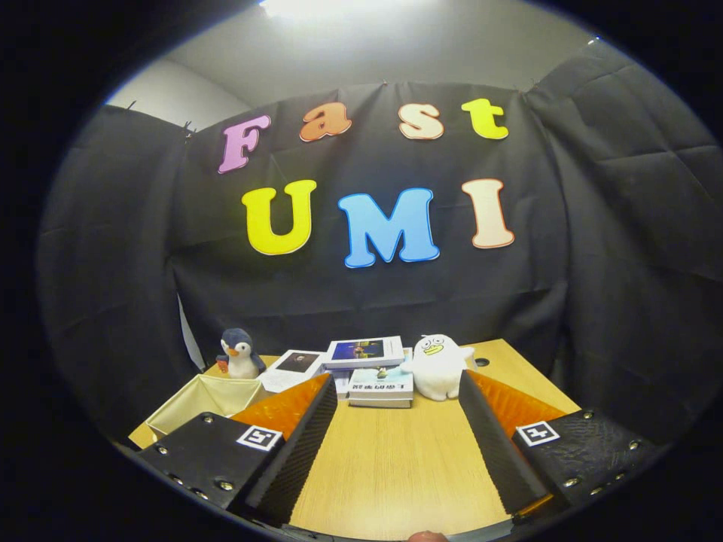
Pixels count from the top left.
What distance separates the spot at pixel [471, 151] from the camera? Measure in millimeters. Just the number.
841

What distance separates the spot at pixel [306, 134] from the camera? Measure in millimeters. Just the number.
936

What distance separates the penguin toy at [239, 354] from the camera? Measure in millimeters. Just the number.
640

What distance separates the spot at pixel [303, 355] from the camera? Measure in millimeters. Just the number.
770

What distance separates the spot at pixel [514, 339] from the camera? Measure in millimeters. Just the number.
827

